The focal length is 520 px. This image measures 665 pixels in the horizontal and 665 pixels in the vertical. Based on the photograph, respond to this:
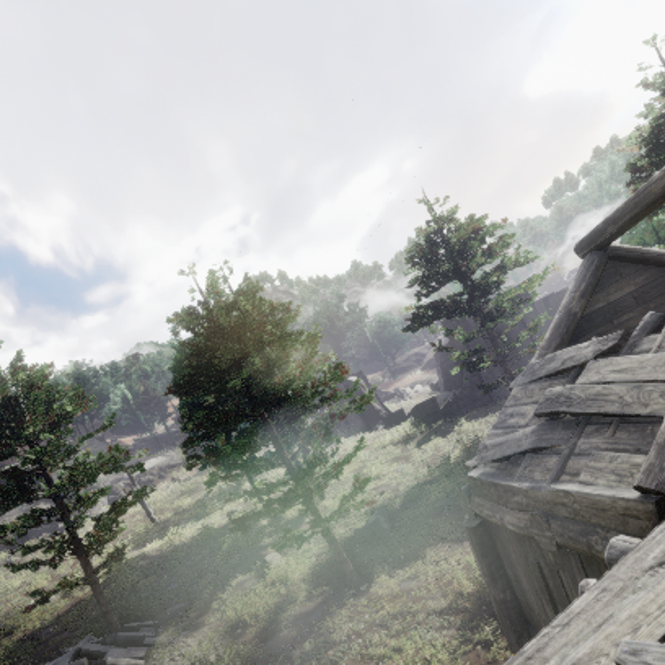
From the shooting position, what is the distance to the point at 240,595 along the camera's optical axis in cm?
1593

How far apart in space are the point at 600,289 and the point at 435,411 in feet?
71.9

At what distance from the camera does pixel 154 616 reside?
17100 millimetres

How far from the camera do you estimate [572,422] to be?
712 cm

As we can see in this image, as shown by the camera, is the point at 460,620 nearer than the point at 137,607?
Yes

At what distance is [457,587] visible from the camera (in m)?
11.7

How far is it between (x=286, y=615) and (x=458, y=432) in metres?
16.2

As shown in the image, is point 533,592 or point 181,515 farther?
point 181,515

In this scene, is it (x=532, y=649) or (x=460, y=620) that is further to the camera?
(x=460, y=620)

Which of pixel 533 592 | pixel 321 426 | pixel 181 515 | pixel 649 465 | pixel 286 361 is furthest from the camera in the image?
pixel 181 515

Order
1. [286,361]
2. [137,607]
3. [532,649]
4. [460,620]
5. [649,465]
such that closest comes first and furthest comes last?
[532,649] → [649,465] → [460,620] → [286,361] → [137,607]

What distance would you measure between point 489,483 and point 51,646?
1966cm

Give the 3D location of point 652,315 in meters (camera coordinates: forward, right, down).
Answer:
(7.24, 4.18, -0.15)

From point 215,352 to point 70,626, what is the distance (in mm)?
14781

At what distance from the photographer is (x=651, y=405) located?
230 inches

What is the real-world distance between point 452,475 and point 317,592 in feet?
27.5

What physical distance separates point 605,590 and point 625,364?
3518mm

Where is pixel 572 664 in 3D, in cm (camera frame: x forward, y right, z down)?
(352, 168, 235)

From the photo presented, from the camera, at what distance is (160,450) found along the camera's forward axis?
72706 millimetres

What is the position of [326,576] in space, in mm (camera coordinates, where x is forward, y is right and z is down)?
(14580, -185, 7238)

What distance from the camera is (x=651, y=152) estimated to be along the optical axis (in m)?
17.7

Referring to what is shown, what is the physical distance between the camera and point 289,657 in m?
11.4

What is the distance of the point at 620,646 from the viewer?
329cm
